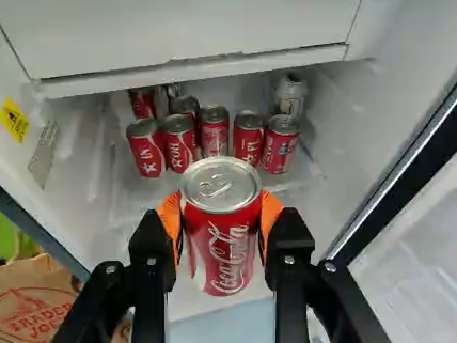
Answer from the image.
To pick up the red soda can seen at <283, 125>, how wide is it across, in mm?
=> The red soda can seen at <283, 125>: about 50 mm.
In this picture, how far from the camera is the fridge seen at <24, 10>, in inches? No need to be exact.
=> 7 in, roughly.
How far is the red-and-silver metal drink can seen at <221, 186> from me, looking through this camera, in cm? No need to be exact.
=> 17 cm from the camera.
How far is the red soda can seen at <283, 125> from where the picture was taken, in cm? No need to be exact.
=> Depth: 43 cm.
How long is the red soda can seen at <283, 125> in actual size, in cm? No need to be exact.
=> It's 11 cm long.
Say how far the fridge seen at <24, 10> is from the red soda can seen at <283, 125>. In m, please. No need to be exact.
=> approx 0.36 m
